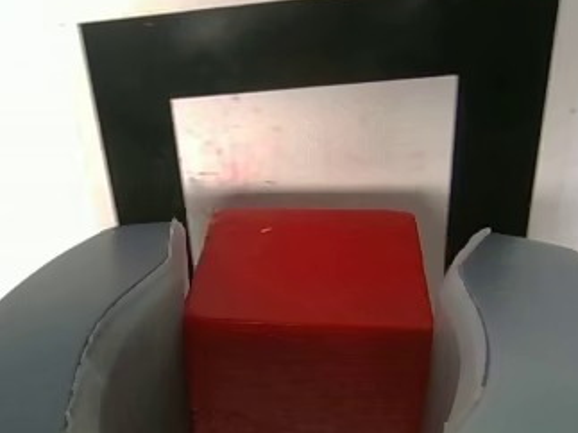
I'd like the distance from the camera to the spot at pixel (x=494, y=149).
Around 16.3 cm.

I need the actual distance from the red cube near (x=308, y=344) to the spot at pixel (x=276, y=38), not the on-screen one.
Around 7.0 cm.

I'd like the distance from the camera to the spot at pixel (x=575, y=29).
Around 15.3 cm.

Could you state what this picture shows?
The picture shows a red block between two grey gripper fingers, above a pale surface with a black square border.

Is the separation between the red cube near (x=308, y=344) and the camera under 5 cm? (Y/N)
N.

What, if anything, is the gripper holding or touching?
A red block.

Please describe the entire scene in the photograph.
A red block sits between the two grey fingers of a gripper, which enter from the lower left and lower right. Behind the block is a pale surface marked with a thick black square outline. The pale area inside the outline has some faint reddish marks, and the left side of the picture is brightly lit.

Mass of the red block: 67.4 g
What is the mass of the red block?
67.4 g

